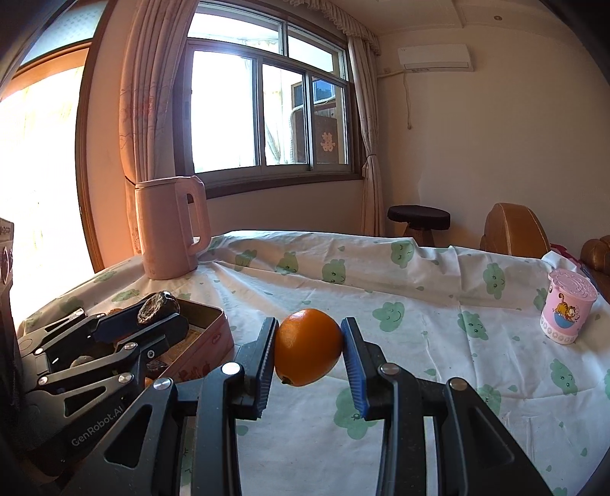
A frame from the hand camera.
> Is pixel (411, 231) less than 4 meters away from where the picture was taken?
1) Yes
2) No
1
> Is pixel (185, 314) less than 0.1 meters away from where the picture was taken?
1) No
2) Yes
1
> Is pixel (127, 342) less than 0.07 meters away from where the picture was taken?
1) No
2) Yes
1
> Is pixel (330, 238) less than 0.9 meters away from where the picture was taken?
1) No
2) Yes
2
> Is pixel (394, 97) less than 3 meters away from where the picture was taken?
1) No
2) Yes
2
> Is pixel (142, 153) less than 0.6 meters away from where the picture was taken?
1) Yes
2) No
2
